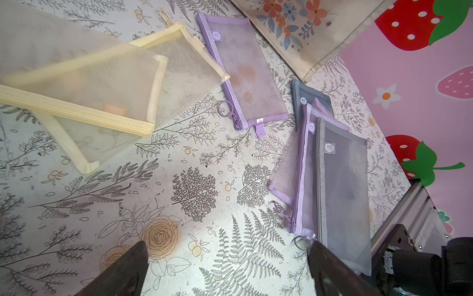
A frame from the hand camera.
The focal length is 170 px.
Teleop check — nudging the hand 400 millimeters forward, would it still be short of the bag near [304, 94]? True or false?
false

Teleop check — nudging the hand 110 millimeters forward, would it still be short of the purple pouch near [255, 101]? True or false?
true

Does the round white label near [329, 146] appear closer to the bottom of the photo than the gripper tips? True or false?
false

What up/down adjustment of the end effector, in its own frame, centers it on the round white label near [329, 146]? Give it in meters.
down: 0.038 meters

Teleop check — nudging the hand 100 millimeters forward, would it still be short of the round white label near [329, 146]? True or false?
true

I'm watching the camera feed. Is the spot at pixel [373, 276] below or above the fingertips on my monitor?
below

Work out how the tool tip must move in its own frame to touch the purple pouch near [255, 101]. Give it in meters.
right: 0.043 meters, up: 0.033 meters, forward: 0.238 meters

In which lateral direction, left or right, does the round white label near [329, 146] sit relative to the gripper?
right

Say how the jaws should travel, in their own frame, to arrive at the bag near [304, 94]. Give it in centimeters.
right: 15.3 centimeters, up: 3.6 centimeters, forward: 29.6 centimeters

